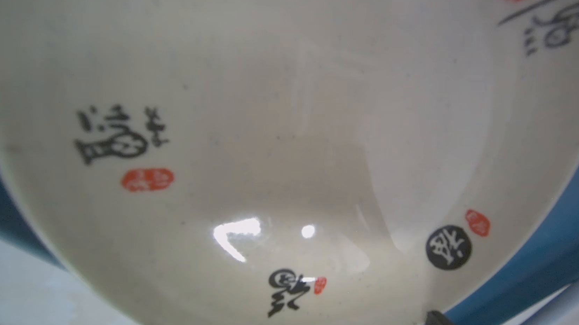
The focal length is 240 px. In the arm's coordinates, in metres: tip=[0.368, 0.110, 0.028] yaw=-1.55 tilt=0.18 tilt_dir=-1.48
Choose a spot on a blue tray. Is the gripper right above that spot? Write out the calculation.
Blue tray: pixel (578, 238)
Going straight down, the gripper lands at: (311, 310)
Gap right in the image ≈ 0.138 m
Gap up in the image ≈ 0.009 m
Image right, in the arm's axes = (cos(yaw), sin(yaw)) = (cos(-1.55), sin(-1.55)) = (0.021, -1.000)
Image up, in the arm's axes = (-sin(yaw), cos(yaw)) = (1.000, 0.021)
Move = gap right × image right + gap up × image up = 0.138 × (0.021, -1.000) + 0.009 × (1.000, 0.021) = (0.012, -0.138) m
New position = tip + move = (0.368, 0.110) + (0.012, -0.138) = (0.380, -0.028) m
Distance to move = √(0.012² + (-0.138)²) = 0.139 m
Lined up (within 0.02 m)? 0.139 ≥ 0.02, so no
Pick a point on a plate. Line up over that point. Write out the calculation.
Plate: pixel (340, 212)
Going straight down, the gripper lands at: (311, 310)
Gap right in the image ≈ 0.014 m
Gap up in the image ≈ 0.033 m
Image right, in the arm's axes = (cos(yaw), sin(yaw)) = (cos(-1.55), sin(-1.55)) = (0.021, -1.000)
Image up, in the arm's axes = (-sin(yaw), cos(yaw)) = (1.000, 0.021)
Move = gap right × image right + gap up × image up = 0.014 × (0.021, -1.000) + 0.033 × (1.000, 0.021) = (0.033, -0.013) m
New position = tip + move = (0.368, 0.110) + (0.033, -0.013) = (0.401, 0.097) m
Distance to move = √(0.033² + (-0.013)²) = 0.035 m
Already lined up (within 0.02 m)? 0.035 ≥ 0.02, so no
